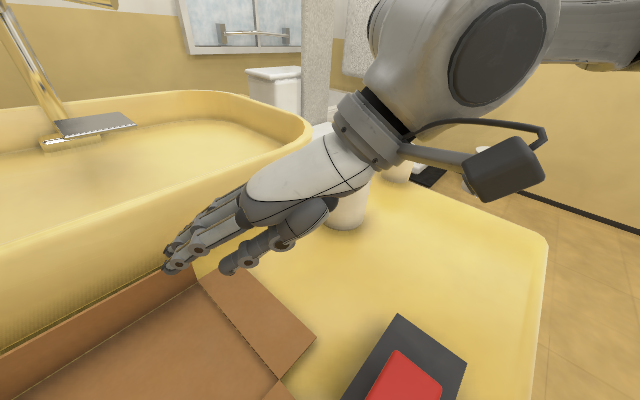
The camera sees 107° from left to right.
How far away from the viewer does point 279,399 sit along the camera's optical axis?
0.795 feet

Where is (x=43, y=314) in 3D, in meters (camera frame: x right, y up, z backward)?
(-0.326, -0.135, -0.283)

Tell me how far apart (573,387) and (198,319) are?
155.4 centimetres

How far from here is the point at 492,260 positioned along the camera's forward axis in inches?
16.62

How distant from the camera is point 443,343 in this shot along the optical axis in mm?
303

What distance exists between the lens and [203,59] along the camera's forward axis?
6.959ft

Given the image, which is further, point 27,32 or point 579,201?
point 579,201

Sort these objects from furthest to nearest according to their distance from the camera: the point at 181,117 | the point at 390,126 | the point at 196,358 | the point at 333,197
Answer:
the point at 181,117 > the point at 196,358 > the point at 333,197 > the point at 390,126

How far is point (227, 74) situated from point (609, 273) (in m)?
3.326

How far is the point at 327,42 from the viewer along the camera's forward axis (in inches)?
72.50

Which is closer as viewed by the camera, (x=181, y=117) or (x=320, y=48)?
(x=181, y=117)

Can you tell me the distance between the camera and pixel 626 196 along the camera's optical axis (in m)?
1.835

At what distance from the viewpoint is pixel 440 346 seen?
0.262 meters

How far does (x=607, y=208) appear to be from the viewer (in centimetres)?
193.0

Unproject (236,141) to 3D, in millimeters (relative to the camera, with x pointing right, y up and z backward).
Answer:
(-257, 180, -739)

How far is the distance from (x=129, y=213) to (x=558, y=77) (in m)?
2.718

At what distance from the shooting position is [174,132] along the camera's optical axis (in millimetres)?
771

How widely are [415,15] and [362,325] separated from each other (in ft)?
1.063

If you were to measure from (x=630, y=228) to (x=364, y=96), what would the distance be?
117.39 inches

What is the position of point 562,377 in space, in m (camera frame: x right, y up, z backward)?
(1.054, -0.771, -1.044)

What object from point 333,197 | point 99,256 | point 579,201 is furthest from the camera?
point 579,201

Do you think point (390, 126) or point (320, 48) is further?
point (320, 48)

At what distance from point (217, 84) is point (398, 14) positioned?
2.579 meters
